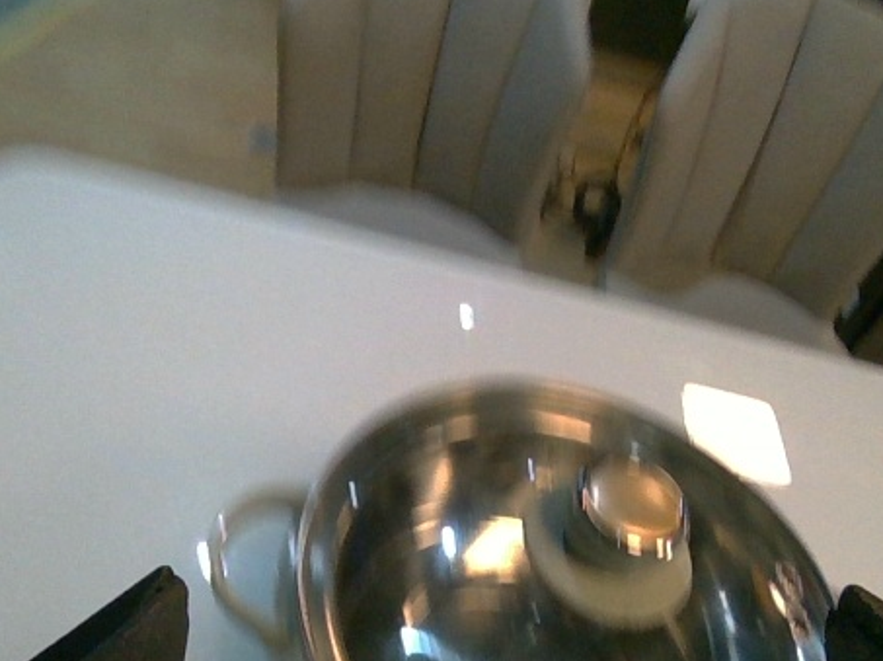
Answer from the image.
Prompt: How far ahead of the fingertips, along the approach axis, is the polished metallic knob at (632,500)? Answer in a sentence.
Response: The forward distance from the fingertips along the approach axis to the polished metallic knob at (632,500) is 16.3 cm.

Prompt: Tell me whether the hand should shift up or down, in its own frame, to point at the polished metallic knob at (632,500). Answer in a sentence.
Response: In the gripper's own frame, the vertical direction toward the polished metallic knob at (632,500) is down.

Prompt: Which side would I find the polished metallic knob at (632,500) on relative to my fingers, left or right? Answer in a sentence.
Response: To center on the polished metallic knob at (632,500), the arm must translate right.

